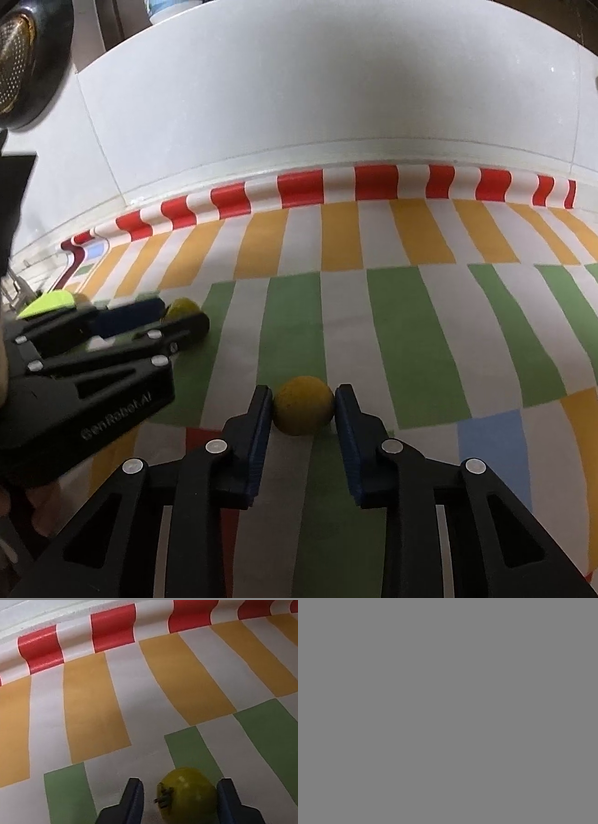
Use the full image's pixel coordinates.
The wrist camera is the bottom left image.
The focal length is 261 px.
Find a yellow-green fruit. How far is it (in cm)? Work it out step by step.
Pixel: (186, 803)
Endpoints: (164, 820), (208, 778)
Size in the image = √((208 - 164)² + (820 - 778)²) = 61 px
Physical size ≈ 2.8 cm
Distance from the camera = focal length · physical size / size in the image = 261 · 2.8 / 61 = 12.0 cm
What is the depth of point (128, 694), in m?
0.184
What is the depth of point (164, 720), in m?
0.167
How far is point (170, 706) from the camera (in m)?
0.175
